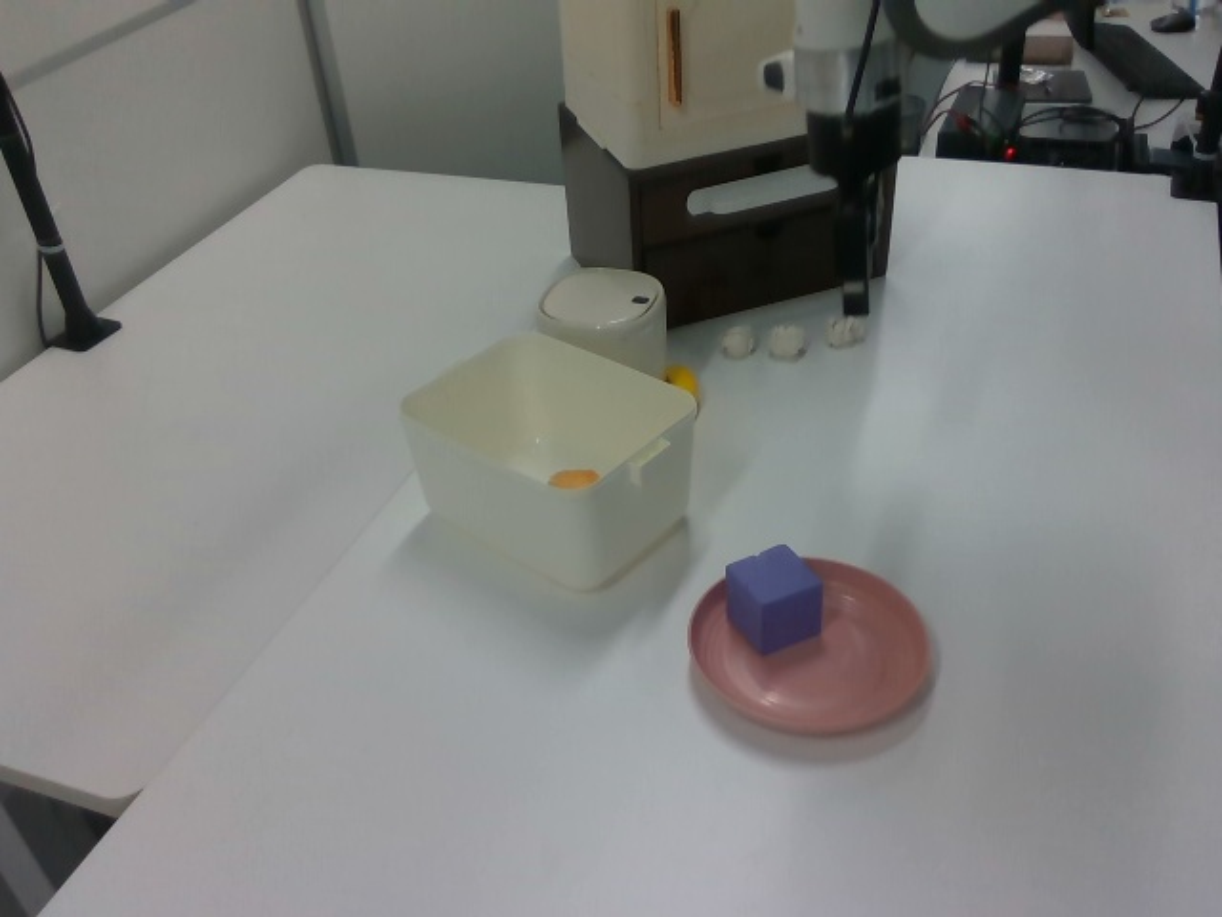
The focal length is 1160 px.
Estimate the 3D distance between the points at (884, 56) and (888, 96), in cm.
3.1
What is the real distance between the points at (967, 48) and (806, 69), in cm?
15.1
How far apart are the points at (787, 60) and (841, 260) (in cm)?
16.4
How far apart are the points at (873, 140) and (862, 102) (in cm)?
3.5
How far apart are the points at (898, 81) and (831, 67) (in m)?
0.06
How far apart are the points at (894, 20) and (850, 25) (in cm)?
8.0
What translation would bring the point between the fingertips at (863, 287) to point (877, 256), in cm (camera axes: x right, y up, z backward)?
1.8, 3.1, -2.7
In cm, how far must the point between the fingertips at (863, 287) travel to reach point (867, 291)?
5.5
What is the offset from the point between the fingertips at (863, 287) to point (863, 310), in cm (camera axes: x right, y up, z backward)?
-1.0, -2.6, 4.8
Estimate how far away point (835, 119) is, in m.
0.93
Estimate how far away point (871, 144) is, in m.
0.91
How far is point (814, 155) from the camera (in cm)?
94.3
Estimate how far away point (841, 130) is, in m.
0.91
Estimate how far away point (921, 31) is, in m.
0.77
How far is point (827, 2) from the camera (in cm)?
85.5
